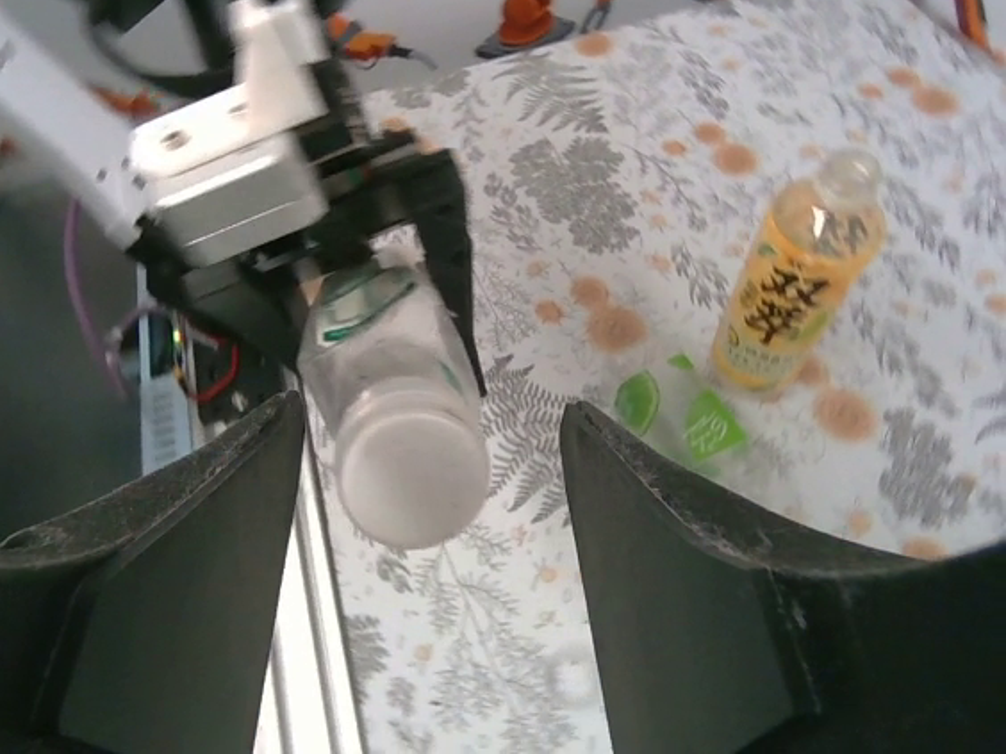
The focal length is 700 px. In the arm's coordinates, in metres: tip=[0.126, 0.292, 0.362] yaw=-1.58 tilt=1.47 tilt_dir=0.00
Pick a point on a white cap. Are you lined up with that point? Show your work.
White cap: at (412, 467)
Going straight down, the gripper lands at: (447, 474)
Offset right in the image ≈ -0.009 m
Offset up in the image ≈ 0.001 m
Image right, in the arm's axes = (cos(yaw), sin(yaw)) = (cos(-1.58), sin(-1.58)) = (-0.009, -1.000)
Image up, in the arm's axes = (-sin(yaw), cos(yaw)) = (1.000, -0.009)
Move = offset right × image right + offset up × image up = -0.009 × (-0.009, -1.000) + 0.001 × (1.000, -0.009) = (0.001, 0.009) m
Goal = tip + move = (0.126, 0.292) + (0.001, 0.009) = (0.127, 0.301) m
Length of the move = √(0.001² + 0.009²) = 0.009 m
Lined up (within 0.02 m)? 0.009 < 0.02, so yes
